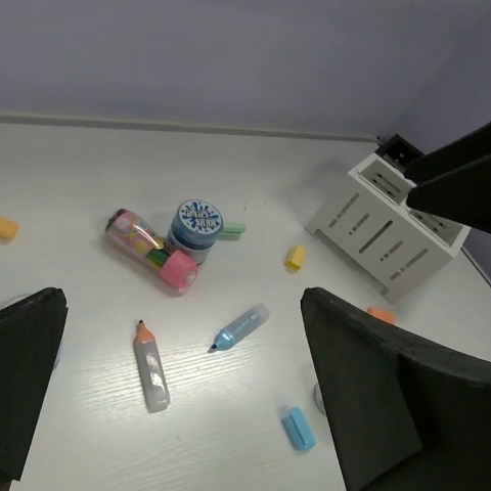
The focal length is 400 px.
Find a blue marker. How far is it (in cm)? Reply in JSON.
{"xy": [239, 327], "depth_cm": 50.6}
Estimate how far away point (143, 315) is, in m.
0.487
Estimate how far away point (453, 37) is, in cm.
80.5
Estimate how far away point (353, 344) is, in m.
0.103
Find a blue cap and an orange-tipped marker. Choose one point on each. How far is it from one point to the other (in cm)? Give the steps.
Blue cap: at (301, 435), depth ≈ 44.2 cm
Orange-tipped marker: at (148, 360), depth ≈ 44.5 cm
Gap across the image ≈ 18.9 cm
Depth gap = 44.5 − 44.2 = 0.3 cm
Distance = √(gap across the image² + depth gap²) = √(18.9² + 0.3²) = 18.9 cm
